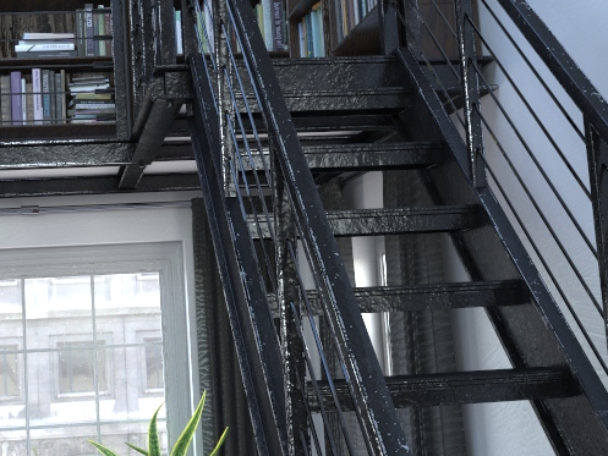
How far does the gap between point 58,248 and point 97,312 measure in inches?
13.6

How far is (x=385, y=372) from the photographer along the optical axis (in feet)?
15.3

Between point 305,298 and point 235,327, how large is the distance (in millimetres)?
628

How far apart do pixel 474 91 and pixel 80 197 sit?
8.99 ft

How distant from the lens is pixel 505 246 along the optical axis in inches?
91.2

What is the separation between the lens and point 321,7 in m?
3.95

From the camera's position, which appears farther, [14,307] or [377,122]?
[14,307]

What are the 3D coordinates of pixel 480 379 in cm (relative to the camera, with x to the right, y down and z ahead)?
(32, 28, 207)

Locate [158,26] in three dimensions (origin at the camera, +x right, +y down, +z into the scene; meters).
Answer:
(-0.40, -0.55, 2.93)

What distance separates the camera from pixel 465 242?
258 centimetres

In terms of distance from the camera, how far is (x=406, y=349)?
358 centimetres

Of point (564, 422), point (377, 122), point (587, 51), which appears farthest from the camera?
point (377, 122)

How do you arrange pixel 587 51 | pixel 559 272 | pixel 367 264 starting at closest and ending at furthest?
pixel 587 51 < pixel 559 272 < pixel 367 264

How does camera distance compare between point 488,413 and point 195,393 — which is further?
point 195,393

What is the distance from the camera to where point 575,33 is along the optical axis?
2616mm

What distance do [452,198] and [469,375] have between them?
2.22 feet

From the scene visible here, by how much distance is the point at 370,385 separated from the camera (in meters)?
1.35

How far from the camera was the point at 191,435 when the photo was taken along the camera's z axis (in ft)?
15.1

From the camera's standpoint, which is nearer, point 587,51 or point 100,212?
point 587,51

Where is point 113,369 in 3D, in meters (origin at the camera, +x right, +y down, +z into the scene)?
(-0.88, 0.65, 4.95)

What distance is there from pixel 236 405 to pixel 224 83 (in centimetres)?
265

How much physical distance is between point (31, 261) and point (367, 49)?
6.81 ft

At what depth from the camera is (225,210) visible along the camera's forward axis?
2.32m
